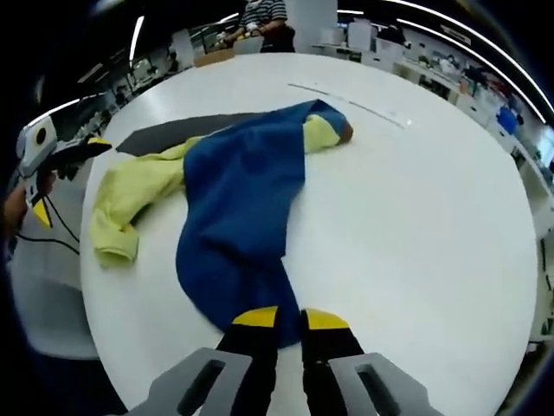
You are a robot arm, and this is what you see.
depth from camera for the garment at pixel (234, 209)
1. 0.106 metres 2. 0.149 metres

2. 0.149 metres

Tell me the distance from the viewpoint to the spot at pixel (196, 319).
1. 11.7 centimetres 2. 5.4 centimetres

1. 11.7 centimetres

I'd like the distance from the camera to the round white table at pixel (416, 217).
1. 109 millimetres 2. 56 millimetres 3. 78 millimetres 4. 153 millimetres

4. 153 millimetres

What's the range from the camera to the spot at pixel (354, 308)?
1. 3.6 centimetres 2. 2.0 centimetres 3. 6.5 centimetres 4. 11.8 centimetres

4. 11.8 centimetres

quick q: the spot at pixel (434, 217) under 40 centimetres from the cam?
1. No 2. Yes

2. Yes

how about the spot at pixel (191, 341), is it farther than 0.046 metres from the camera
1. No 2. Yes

2. Yes

